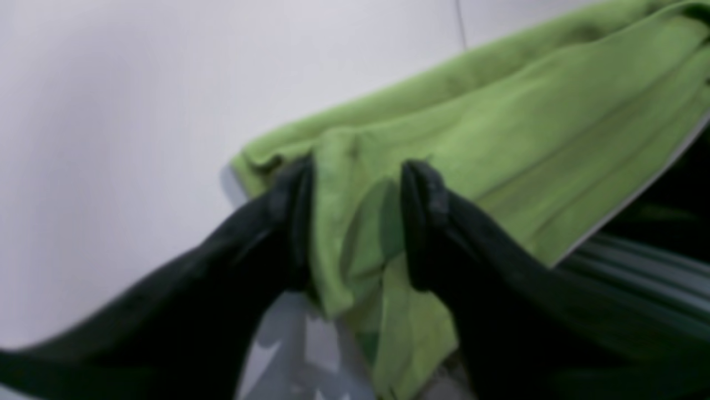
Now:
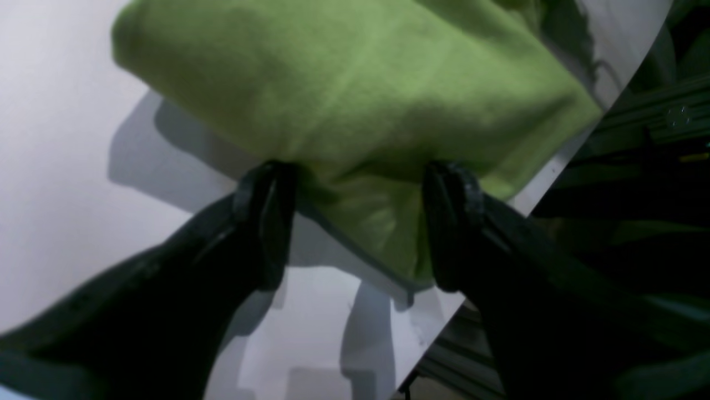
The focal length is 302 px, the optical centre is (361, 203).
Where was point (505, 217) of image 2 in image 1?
on the gripper
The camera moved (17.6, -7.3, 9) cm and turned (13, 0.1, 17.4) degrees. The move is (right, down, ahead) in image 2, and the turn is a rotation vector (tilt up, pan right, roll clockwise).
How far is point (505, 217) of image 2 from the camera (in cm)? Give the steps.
Match in image 1: it moves with the camera, so can't triangulate
Depth ≈ 7.4 cm
